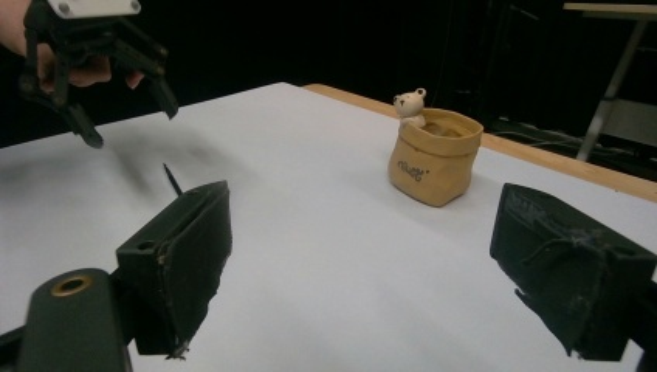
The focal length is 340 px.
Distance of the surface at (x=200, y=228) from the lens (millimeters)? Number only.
74
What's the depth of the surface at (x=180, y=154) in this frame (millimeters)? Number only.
447
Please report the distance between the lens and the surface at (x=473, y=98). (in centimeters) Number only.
172.0
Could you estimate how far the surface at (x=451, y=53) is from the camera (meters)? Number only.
1.491
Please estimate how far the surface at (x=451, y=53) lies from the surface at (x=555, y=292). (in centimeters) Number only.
162.3
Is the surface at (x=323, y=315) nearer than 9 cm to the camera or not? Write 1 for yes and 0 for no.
0
